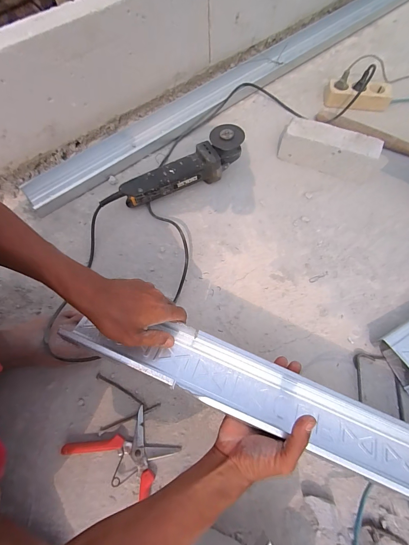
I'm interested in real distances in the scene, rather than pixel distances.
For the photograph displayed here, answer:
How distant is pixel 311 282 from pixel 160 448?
1.261ft

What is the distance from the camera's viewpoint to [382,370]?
0.452 m

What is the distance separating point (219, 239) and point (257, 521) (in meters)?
0.460

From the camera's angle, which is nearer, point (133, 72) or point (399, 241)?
point (399, 241)

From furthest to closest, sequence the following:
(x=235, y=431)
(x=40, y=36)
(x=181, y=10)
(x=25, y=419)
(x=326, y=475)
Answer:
(x=181, y=10) → (x=40, y=36) → (x=25, y=419) → (x=326, y=475) → (x=235, y=431)

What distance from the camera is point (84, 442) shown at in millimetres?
415

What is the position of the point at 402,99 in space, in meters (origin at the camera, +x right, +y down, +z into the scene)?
(0.515, -0.451, 0.709)

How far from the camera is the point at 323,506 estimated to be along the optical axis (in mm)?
368

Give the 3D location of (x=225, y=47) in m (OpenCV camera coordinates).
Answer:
(0.056, -0.610, 0.735)

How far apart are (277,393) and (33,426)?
0.383m

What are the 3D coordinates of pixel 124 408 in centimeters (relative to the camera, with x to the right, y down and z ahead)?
(-13.0, 22.0, 43.8)

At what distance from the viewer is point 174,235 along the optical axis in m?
0.567

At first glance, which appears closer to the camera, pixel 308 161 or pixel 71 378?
pixel 71 378

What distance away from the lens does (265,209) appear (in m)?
0.599

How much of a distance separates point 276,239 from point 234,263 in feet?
0.353

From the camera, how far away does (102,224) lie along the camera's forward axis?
580 mm

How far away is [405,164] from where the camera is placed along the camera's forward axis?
25.19 inches

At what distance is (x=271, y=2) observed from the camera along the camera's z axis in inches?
28.50

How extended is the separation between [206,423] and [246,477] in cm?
13.5

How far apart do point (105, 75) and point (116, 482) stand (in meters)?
0.766

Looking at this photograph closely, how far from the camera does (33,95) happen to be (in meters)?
0.538

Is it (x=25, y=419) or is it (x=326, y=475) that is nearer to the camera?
(x=326, y=475)

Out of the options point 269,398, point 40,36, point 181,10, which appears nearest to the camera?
point 269,398
